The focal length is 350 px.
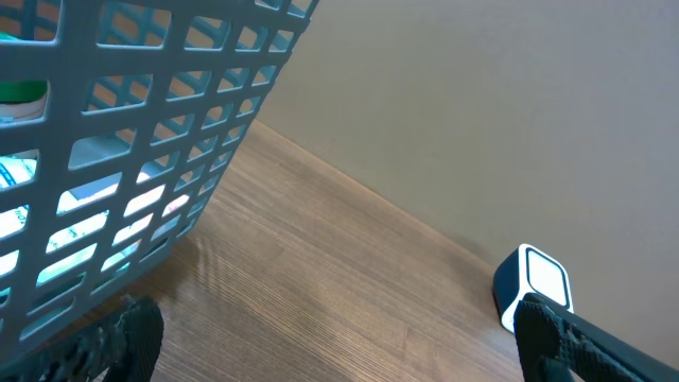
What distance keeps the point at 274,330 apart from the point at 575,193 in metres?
0.523

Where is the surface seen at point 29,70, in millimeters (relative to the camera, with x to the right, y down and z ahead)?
(-76, -30, 83)

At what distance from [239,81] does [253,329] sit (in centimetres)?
20.5

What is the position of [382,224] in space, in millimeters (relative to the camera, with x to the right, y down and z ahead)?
(67, 53, 558)

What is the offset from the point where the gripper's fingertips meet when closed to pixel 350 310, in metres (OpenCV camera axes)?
(0.011, 0.092, 0.271)

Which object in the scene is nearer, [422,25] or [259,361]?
[259,361]

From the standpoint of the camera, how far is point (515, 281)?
1.611 ft

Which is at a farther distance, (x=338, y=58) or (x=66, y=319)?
(x=338, y=58)

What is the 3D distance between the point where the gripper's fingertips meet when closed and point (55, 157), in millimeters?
100

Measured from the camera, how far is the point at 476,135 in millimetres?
563

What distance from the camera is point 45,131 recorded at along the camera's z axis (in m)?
0.098

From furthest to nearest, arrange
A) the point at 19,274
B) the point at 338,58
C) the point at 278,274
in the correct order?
the point at 338,58 > the point at 278,274 > the point at 19,274

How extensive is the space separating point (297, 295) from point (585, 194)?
496mm

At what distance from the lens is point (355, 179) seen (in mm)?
649

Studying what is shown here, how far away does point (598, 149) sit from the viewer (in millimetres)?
523

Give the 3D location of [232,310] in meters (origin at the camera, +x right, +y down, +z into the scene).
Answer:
(-0.094, 0.103, 0.297)

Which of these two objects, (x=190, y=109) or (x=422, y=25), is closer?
(x=190, y=109)

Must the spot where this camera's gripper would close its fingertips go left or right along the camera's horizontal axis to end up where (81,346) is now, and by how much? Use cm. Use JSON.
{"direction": "left", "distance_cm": 5.0}

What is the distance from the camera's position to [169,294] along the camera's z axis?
0.281 meters

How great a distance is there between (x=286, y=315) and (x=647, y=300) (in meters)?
0.644

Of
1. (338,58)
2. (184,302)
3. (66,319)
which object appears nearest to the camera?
(66,319)

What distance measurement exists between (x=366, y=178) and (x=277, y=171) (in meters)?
0.182

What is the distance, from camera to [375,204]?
604 millimetres

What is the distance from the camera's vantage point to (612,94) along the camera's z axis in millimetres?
492

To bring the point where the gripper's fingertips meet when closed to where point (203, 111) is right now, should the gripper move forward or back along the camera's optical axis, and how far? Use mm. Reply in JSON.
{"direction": "forward", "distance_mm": 77}

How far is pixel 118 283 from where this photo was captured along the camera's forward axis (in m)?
0.224

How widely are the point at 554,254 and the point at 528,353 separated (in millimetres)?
618
